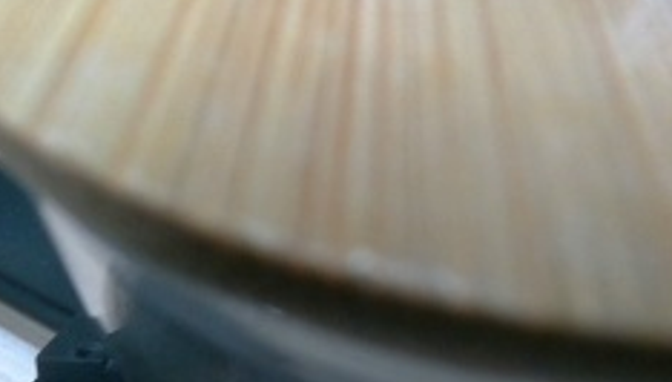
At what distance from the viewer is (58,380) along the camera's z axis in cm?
7.2

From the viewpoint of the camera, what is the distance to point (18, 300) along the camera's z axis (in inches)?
7.91

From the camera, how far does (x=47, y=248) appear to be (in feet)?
0.720

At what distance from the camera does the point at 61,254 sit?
8.58 inches
